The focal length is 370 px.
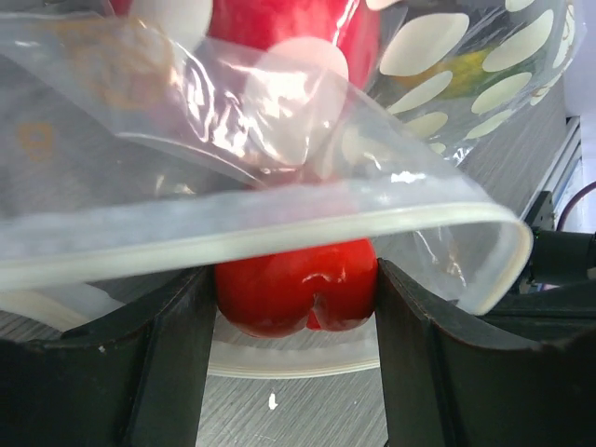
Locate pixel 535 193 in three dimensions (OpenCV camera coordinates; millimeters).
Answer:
(300, -41, 459)

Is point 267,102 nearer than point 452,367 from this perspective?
No

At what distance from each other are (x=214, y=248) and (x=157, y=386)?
0.04 m

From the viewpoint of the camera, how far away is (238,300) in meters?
0.12

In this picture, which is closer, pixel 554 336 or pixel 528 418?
pixel 528 418

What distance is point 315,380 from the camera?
20.5 cm

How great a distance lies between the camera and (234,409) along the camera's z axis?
0.17m

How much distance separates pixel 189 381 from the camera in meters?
0.11

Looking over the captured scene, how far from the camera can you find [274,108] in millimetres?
104

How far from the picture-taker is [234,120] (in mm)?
100

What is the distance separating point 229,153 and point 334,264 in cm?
4.7

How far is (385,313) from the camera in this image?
0.12 m

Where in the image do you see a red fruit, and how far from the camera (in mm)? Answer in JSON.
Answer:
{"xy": [296, 298], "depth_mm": 115}

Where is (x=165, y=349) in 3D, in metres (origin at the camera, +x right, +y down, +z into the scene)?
(-0.032, 0.030, 0.089)

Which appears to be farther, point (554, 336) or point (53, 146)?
point (554, 336)

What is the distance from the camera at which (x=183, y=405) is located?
0.10 m

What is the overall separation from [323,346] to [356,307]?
90mm

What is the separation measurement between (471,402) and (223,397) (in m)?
0.13
